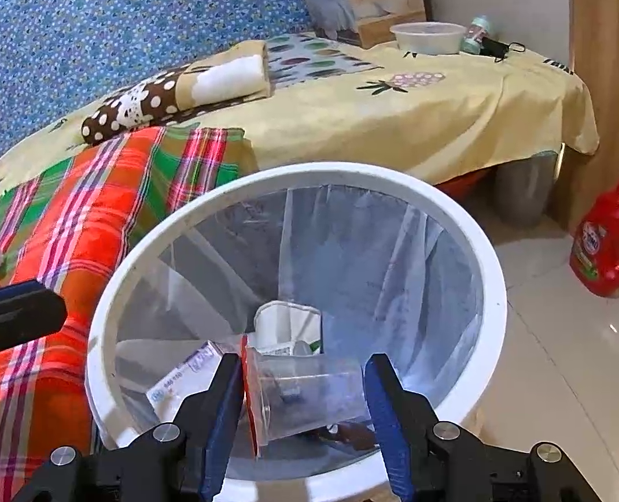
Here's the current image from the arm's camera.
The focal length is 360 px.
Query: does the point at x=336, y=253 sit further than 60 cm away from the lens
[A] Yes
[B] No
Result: B
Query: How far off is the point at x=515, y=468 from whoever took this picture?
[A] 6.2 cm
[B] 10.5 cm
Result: A
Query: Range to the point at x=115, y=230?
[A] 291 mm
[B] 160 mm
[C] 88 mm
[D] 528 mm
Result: A
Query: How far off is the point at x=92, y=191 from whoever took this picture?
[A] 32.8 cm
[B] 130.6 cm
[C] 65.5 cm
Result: A
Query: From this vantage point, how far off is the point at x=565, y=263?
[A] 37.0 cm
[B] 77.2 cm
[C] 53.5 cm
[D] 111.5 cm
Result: B
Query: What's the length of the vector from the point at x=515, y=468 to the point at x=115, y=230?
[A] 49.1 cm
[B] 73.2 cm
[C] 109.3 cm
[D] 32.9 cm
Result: D
